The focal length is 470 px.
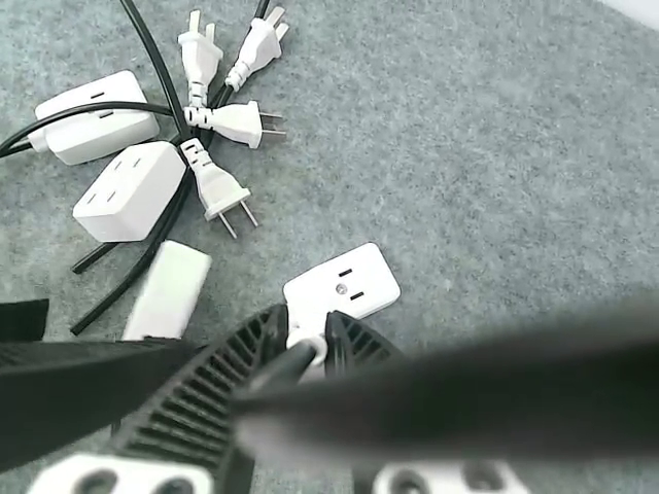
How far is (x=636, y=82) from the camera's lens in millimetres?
316

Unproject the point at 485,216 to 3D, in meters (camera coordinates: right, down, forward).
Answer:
(0.091, -0.015, 0.265)

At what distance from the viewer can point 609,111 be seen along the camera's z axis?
0.304m

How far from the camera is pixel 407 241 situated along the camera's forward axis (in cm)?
25.3

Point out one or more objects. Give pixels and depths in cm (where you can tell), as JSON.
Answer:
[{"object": "held plug", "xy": [301, 355]}, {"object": "square outlet socket", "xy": [342, 283], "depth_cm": 21.9}]

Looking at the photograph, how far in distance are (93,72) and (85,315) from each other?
13.7 cm

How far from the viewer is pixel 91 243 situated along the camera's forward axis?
0.754 ft

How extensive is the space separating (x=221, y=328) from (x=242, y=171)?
8.6 centimetres

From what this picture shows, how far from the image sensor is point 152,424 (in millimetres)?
83

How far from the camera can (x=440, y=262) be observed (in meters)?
0.251

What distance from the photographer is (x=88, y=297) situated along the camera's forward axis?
0.720ft

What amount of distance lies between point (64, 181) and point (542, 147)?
0.889 feet

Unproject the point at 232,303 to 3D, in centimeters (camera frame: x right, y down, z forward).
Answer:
(-4.5, 3.0, 22.9)

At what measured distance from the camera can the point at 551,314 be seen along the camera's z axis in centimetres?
24.9

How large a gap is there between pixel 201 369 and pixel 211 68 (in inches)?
8.07

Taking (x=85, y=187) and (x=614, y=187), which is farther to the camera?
(x=614, y=187)

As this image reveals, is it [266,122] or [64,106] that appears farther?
[266,122]
